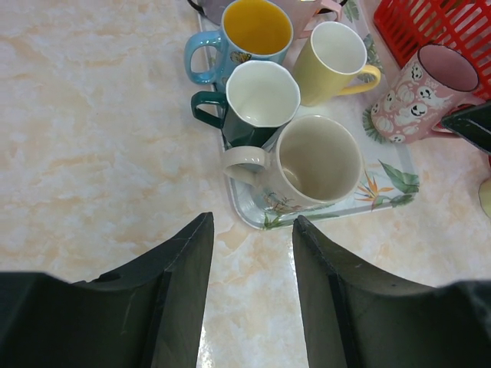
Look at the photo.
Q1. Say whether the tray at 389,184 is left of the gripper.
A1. no

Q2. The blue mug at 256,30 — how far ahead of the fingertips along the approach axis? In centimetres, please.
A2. 31.7 cm

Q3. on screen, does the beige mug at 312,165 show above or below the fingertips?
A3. above

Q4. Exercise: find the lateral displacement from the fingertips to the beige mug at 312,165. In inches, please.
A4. 3.0 in right

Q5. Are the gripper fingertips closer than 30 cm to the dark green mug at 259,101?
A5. yes

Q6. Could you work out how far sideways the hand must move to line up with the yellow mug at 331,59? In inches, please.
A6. 4.4 in right

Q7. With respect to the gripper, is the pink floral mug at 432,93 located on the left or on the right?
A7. right

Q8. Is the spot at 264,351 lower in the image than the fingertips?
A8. yes

